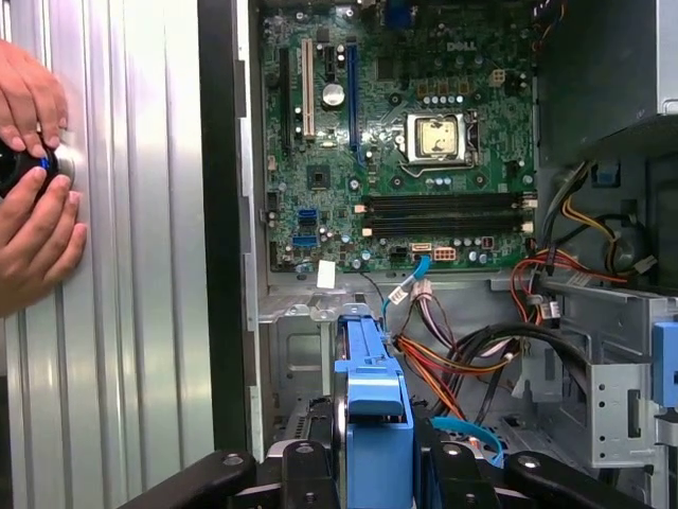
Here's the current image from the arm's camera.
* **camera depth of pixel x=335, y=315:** 9.9 in.
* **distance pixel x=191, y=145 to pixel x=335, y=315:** 10.0 in.
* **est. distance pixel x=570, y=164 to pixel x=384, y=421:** 13.7 in.
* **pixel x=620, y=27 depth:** 10.6 in.
